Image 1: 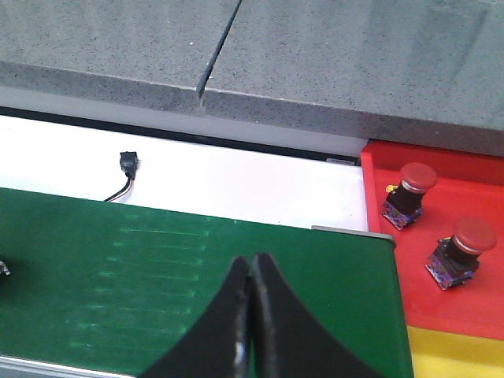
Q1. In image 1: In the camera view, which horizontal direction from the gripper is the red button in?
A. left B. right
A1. B

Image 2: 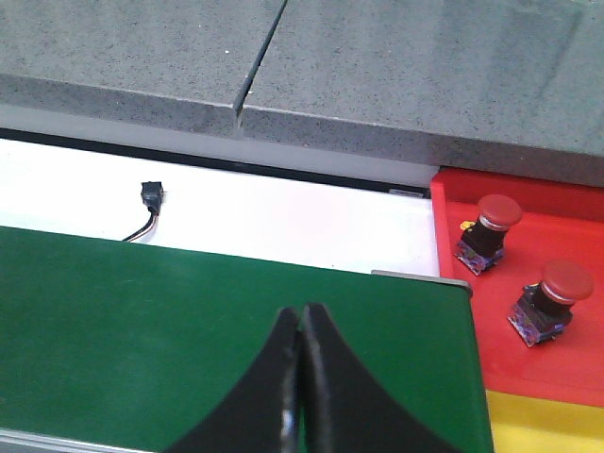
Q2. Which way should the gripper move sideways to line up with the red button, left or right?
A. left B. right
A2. B

